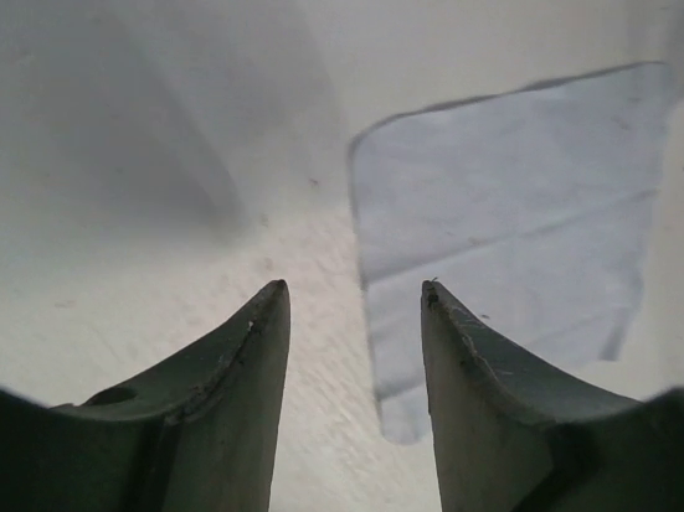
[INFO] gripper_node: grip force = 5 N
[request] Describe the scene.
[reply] A pale blue-grey cloth with fold lines lies on a light, plain surface. Two dark gripper fingers reach in from the bottom of the view, and a soft shadow falls across the upper left. The image is somewhat blurry.
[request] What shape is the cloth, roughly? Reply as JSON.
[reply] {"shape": "four-sided, with an uneven lower edge"}
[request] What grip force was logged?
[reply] The logged grip force was 5 N.
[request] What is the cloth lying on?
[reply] A light, plain surface.
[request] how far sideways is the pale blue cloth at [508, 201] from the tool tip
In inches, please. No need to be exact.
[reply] right: 2
